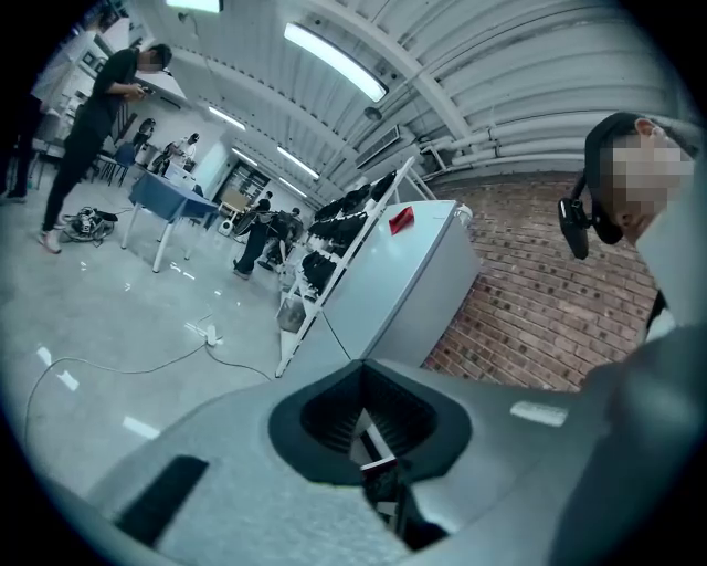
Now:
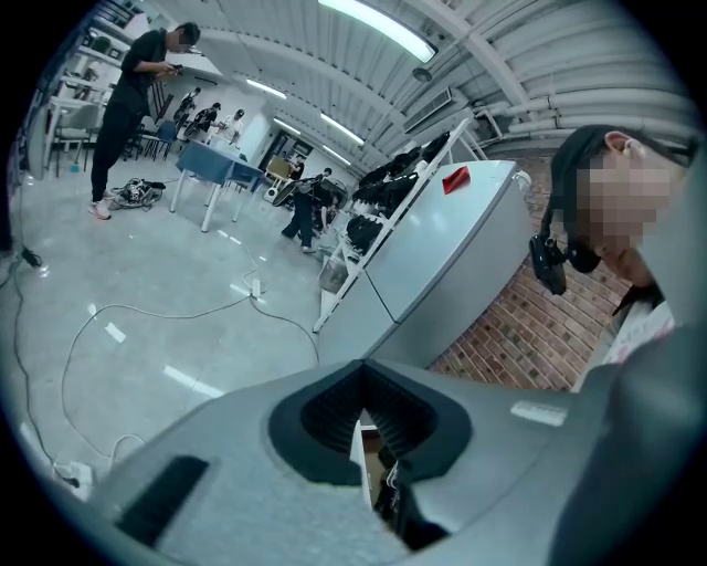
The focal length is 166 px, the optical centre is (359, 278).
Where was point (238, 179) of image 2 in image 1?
[190, 215]
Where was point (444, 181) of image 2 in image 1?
[390, 222]
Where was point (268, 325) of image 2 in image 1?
[228, 375]
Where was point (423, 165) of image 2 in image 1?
[372, 203]
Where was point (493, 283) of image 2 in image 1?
[444, 311]
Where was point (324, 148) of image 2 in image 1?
[280, 180]
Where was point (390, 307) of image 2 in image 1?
[347, 348]
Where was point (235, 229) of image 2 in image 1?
[189, 267]
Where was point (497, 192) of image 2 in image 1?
[439, 232]
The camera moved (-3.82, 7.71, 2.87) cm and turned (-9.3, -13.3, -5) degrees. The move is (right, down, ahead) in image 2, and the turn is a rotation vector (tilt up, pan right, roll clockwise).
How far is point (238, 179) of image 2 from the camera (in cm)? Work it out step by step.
In image 1: (190, 215)
Lens distortion: too large to triangulate
Depth ≈ 143.7 cm
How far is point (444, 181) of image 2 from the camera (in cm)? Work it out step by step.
In image 1: (390, 222)
Lens distortion: too large to triangulate
Depth ≈ 74.6 cm
